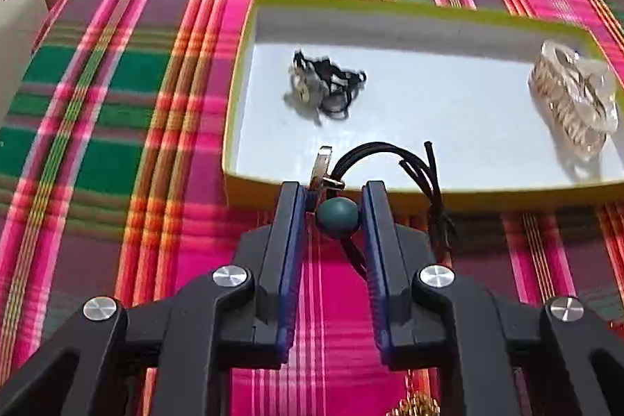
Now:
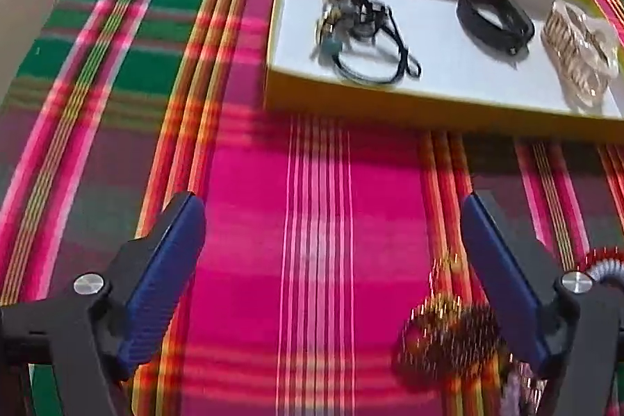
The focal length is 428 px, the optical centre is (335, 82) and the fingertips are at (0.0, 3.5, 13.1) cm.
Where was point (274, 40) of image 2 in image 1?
[233, 129]
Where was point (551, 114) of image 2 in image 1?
[543, 190]
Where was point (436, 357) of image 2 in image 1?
out of view
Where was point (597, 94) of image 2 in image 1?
[594, 150]
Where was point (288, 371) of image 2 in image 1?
out of view
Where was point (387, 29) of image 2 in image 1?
[361, 99]
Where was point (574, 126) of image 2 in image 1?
[569, 196]
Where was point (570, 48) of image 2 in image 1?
[564, 101]
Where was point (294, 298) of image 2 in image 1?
[265, 405]
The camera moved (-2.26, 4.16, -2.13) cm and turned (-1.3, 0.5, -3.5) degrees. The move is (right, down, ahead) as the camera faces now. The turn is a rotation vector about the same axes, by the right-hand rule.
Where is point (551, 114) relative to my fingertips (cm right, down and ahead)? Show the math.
In image 1: (543, 190)
Lens distortion: too large to triangulate
Estimated depth ≈ 23.3 cm
Right of the camera ≈ 12.9 cm
Down from the camera ≈ 1.9 cm
From the fingertips = (right, down, depth) - fingertips = (12.9, 1.9, 23.3) - (0.0, 3.5, 13.1) = (12.9, -1.6, 10.2) cm
Between the fingers? no
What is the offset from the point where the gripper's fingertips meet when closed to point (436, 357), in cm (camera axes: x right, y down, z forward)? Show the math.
In image 1: out of view, so can't triangulate
Estimated depth ≈ 15.2 cm
Right of the camera ≈ 4.3 cm
Down from the camera ≈ 11.8 cm
From the fingertips = (right, down, depth) - fingertips = (4.3, 11.8, 15.2) - (0.0, 3.5, 13.1) = (4.3, 8.3, 2.1) cm
Between the fingers? no
